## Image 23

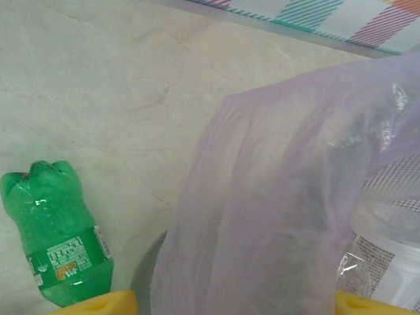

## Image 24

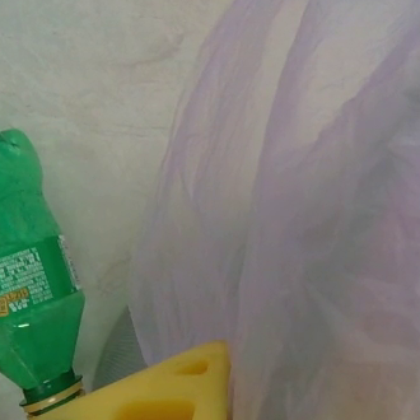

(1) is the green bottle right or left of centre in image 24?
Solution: left
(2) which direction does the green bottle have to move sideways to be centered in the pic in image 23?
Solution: right
